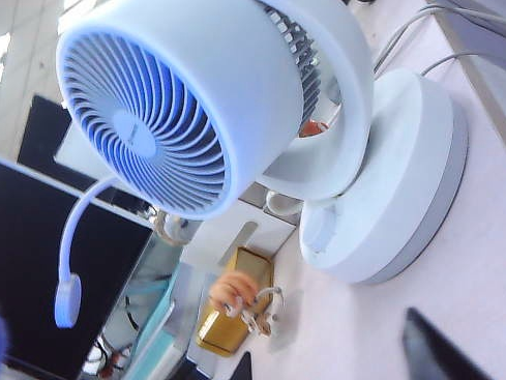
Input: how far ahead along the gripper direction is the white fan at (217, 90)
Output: around 22.5 centimeters
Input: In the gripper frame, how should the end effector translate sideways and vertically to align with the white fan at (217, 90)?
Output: left by 1.4 centimeters; down by 6.3 centimeters
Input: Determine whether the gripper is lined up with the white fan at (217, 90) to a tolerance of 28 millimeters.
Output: no
